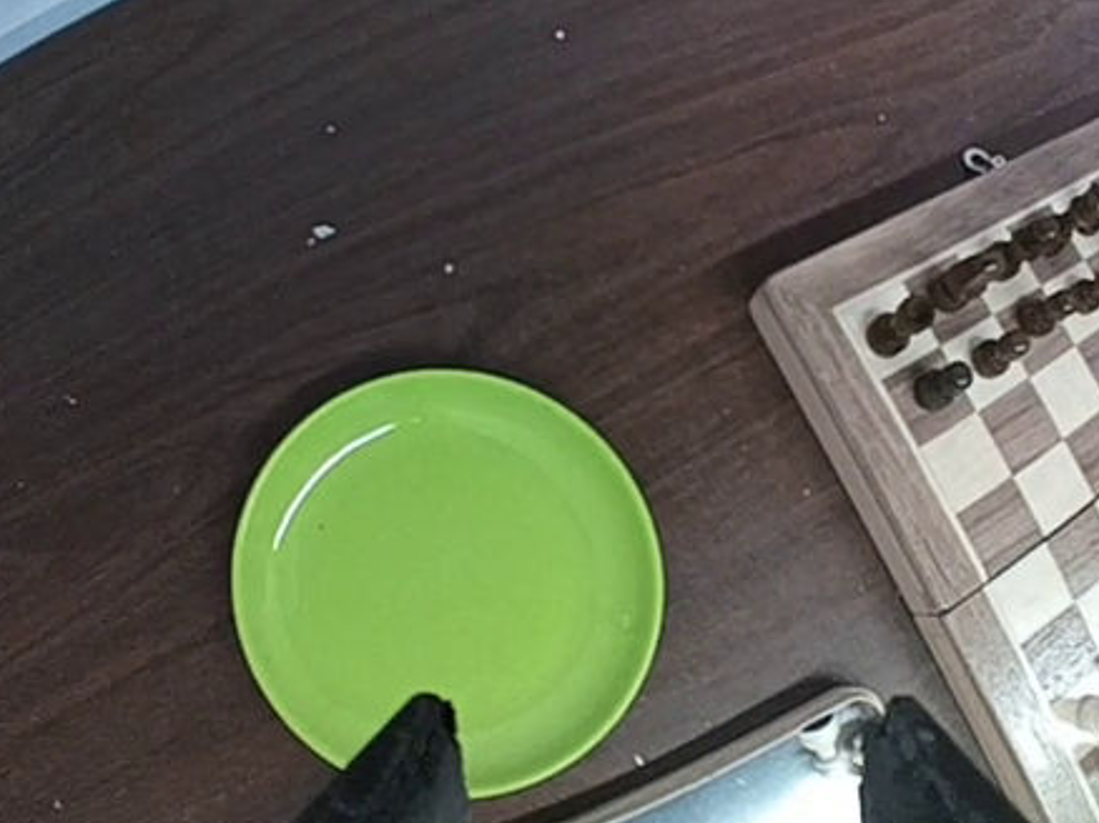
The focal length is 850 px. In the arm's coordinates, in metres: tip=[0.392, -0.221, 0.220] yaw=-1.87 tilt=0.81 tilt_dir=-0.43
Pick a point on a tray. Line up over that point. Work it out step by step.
Tray: pixel (711, 819)
Going straight down, the gripper lands at: (581, 662)
Error right in the image ≈ 0.048 m
Error up in the image ≈ -0.062 m
Image right, in the arm's axes = (cos(yaw), sin(yaw)) = (cos(-1.87), sin(-1.87)) = (-0.295, -0.956)
Image up, in the arm's axes = (-sin(yaw), cos(yaw)) = (0.956, -0.295)
Move = error right * image right + error up * image up = 0.048 * (-0.295, -0.956) + (-0.062) * (0.956, -0.295) = (-0.073, -0.028) m
Goal = tip + move = (0.392, -0.221) + (-0.073, -0.028) = (0.319, -0.249) m
Length of the move = sqrt((-0.073)^2 + (-0.028)^2) = 0.078 m
Lined up already (within 0.02 m)? 0.078 >= 0.02, so no
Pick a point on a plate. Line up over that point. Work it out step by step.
Plate: pixel (445, 573)
Going straight down, the gripper lands at: (581, 662)
Error right in the image ≈ -0.049 m
Error up in the image ≈ 0.030 m
Image right, in the arm's axes = (cos(yaw), sin(yaw)) = (cos(-1.87), sin(-1.87)) = (-0.295, -0.956)
Image up, in the arm's axes = (-sin(yaw), cos(yaw)) = (0.956, -0.295)
Move = error right * image right + error up * image up = -0.049 * (-0.295, -0.956) + 0.030 * (0.956, -0.295) = (0.043, 0.038) m
Goal = tip + move = (0.392, -0.221) + (0.043, 0.038) = (0.435, -0.183) m
Length of the move = sqrt(0.043^2 + 0.038^2) = 0.057 m
Lined up already (within 0.02 m)? 0.057 >= 0.02, so no
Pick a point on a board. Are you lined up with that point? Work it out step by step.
Board: pixel (834, 405)
Going straight down, the gripper lands at: (581, 662)
Error right in the image ≈ 0.089 m
Error up in the image ≈ 0.094 m
Image right, in the arm's axes = (cos(yaw), sin(yaw)) = (cos(-1.87), sin(-1.87)) = (-0.295, -0.956)
Image up, in the arm's axes = (-sin(yaw), cos(yaw)) = (0.956, -0.295)
Move = error right * image right + error up * image up = 0.089 * (-0.295, -0.956) + 0.094 * (0.956, -0.295) = (0.064, -0.113) m
Goal = tip + move = (0.392, -0.221) + (0.064, -0.113) = (0.456, -0.334) m
Length of the move = sqrt(0.064^2 + (-0.113)^2) = 0.130 m
Lined up (within 0.02 m)? 0.130 >= 0.02, so no
